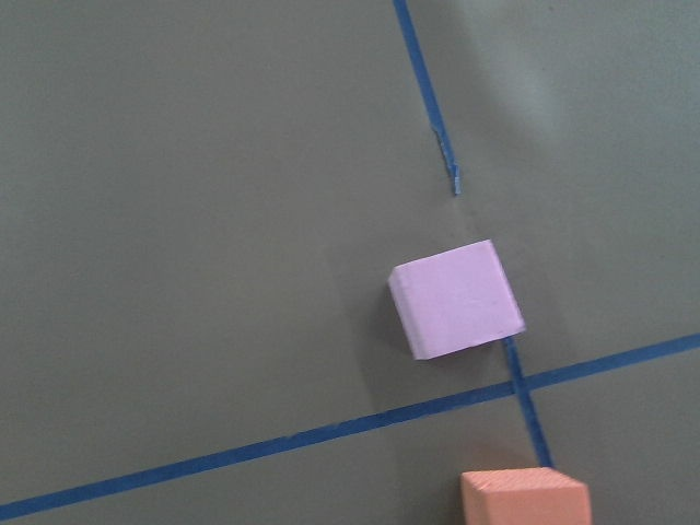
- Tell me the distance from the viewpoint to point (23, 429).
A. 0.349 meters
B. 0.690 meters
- A
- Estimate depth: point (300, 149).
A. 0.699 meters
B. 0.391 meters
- B
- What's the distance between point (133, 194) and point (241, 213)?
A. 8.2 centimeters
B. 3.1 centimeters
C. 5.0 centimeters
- A
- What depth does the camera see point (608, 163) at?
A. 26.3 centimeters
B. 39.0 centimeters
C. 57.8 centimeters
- B
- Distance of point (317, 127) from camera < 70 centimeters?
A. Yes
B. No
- A
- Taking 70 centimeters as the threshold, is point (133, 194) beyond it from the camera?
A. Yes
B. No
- B
